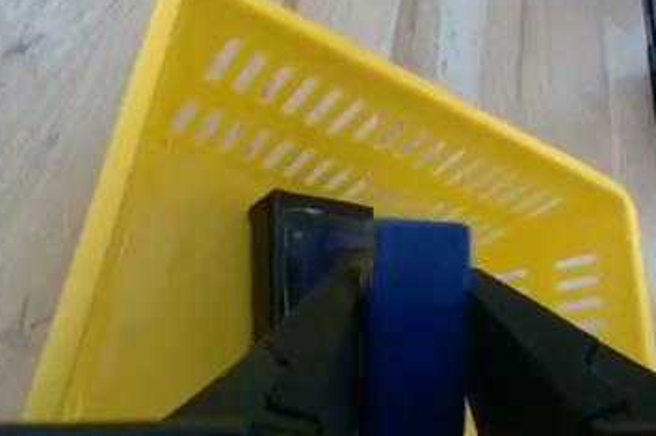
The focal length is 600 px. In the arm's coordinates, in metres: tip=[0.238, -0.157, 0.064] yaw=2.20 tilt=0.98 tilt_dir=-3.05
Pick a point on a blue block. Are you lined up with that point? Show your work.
Blue block: at (413, 329)
Where the gripper would land if it went straight down: (221, 347)
Error right in the picture ≈ -0.009 m (measured parallel to the ground, though from here the point appears right of the landing spot)
Error up in the picture ≈ -0.011 m (measured parallel to the ground, though from here the point appears above the landing spot)
Picture right, in the arm's axes = (cos(yaw), sin(yaw)) = (cos(2.20), sin(2.20)) = (-0.589, 0.808)
Picture up, in the arm's axes = (-sin(yaw), cos(yaw)) = (-0.808, -0.589)
Move = error right * picture right + error up * picture up = -0.009 * (-0.589, 0.808) + (-0.011) * (-0.808, -0.589) = (0.014, -0.001) m
New position = tip + move = (0.238, -0.157) + (0.014, -0.001) = (0.252, -0.158) m
Distance to move = sqrt(0.014^2 + (-0.001)^2) = 0.014 m
Lined up (within 0.02 m)? 0.014 < 0.02, so yes
